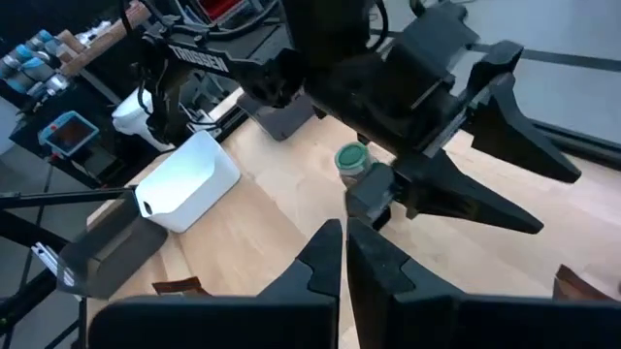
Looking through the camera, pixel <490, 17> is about 1.95 m away.
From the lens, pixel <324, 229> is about 0.09 m away.
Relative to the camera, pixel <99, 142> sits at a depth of 2.41 m.
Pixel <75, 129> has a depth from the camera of 2.23 m.
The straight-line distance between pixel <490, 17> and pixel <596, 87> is 0.88 m.
